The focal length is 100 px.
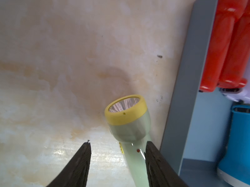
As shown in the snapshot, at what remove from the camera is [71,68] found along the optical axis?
11.2 centimetres

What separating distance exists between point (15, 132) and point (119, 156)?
0.119 m

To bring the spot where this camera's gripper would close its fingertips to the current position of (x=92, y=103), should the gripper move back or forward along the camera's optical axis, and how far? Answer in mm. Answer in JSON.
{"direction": "forward", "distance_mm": 26}

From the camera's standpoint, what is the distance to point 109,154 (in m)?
0.134

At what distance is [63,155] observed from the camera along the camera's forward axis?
0.381ft

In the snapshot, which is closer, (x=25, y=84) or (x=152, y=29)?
(x=25, y=84)

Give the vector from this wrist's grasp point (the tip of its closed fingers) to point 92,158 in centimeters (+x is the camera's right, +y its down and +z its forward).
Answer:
(-3.2, 2.7, 3.1)

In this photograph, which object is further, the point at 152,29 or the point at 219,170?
the point at 219,170

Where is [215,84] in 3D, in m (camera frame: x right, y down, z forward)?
(0.110, -0.011, 0.137)

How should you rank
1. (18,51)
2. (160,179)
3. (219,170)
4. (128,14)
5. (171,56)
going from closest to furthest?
(160,179), (18,51), (128,14), (171,56), (219,170)

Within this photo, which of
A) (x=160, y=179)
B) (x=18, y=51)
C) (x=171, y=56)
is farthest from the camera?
(x=171, y=56)

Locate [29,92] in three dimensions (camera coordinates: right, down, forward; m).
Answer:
(-0.100, -0.001, 0.100)

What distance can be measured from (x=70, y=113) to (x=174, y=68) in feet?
0.489

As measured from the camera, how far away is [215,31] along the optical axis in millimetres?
132

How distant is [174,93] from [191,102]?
34 millimetres

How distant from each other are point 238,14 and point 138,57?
12.1cm

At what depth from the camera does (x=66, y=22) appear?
0.106 m

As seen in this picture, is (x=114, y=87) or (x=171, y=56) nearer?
(x=114, y=87)

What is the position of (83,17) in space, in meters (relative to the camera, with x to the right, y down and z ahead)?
(-0.047, -0.080, 0.112)

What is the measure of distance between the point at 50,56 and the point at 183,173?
0.770 feet

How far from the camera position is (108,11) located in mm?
120

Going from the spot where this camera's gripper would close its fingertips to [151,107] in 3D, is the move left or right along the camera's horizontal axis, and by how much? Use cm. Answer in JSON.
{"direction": "right", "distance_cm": 4.4}

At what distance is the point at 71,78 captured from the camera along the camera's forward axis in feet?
0.370

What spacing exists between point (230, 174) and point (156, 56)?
0.198 meters

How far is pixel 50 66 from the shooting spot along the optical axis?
0.105m

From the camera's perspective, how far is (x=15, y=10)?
0.299 ft

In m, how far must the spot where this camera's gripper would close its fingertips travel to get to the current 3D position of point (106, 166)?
0.056
